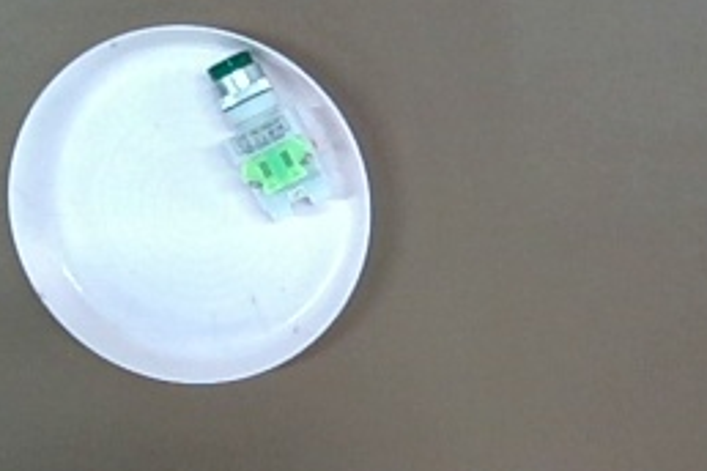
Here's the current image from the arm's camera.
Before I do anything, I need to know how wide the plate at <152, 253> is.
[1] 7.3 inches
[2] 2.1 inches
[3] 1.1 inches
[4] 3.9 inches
1

